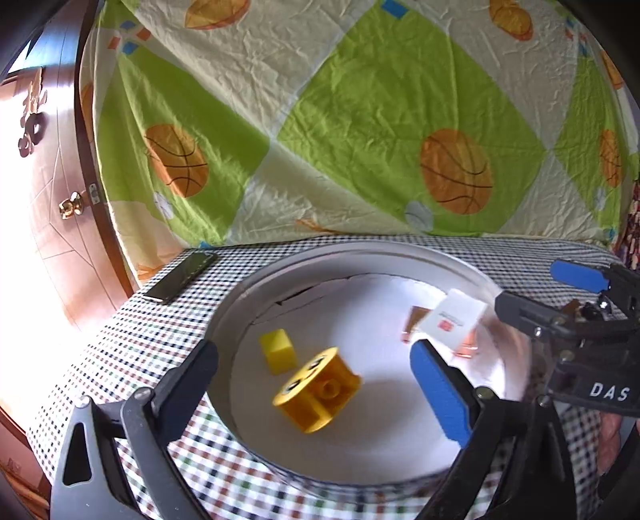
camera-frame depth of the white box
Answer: 7.1 inches
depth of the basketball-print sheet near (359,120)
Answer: 12.8 inches
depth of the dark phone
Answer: 15.7 inches
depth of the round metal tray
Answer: 9.7 inches
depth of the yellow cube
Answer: 8.0 inches
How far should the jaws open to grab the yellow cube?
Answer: 1.1 inches
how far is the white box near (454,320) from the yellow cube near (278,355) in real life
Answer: 6.1 inches
